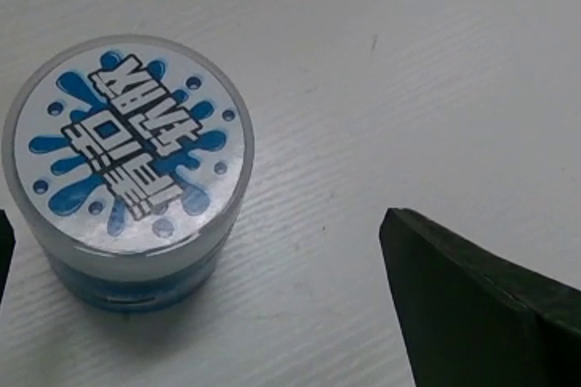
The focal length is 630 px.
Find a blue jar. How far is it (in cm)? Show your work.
Pixel: (127, 131)
Edges: (30, 225), (246, 109)
Span in pixels = √((246 − 30)² + (225 − 109)²) = 245 px
Physical span ≈ 6.1 cm
Distance = focal length × physical span ÷ span in pixels = 630 × 6.1 ÷ 245 = 15.7 cm
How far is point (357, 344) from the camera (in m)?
0.212
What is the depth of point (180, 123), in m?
0.161
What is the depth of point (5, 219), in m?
0.149
